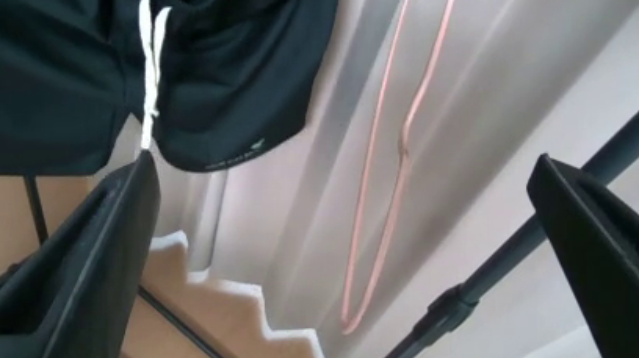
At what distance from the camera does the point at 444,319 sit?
0.541 m

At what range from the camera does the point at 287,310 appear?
132.3 cm

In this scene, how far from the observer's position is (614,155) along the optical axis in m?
0.350

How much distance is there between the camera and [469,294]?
50.1 cm

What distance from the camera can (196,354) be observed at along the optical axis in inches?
50.99

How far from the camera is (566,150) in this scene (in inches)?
25.33
